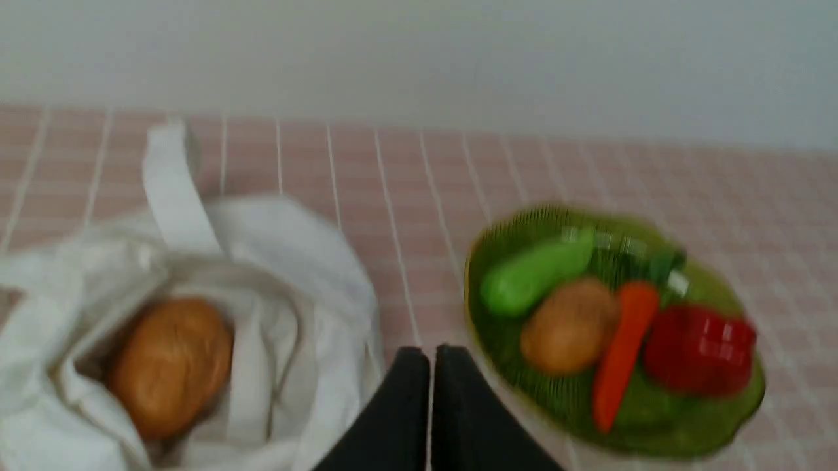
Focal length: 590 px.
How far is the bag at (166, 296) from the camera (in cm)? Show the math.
Physical span ≈ 19.0 cm
Opposite edges: (27, 296), (374, 296)
Span in pixels = 374 − 27 = 347 px
Distance from the camera = focal length × physical span ÷ span in pixels = 590 × 19.0 ÷ 347 = 32.3 cm
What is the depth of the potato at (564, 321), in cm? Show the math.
Physical span ≈ 5.5 cm
Opposite edges: (541, 304), (603, 352)
Span in pixels = √((603 − 541)² + (352 − 304)²) = 78 px
Distance from the camera = focal length × physical span ÷ span in pixels = 590 × 5.5 ÷ 78 = 41.6 cm
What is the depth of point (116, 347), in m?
0.340
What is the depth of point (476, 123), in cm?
61.1
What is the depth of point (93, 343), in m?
0.303
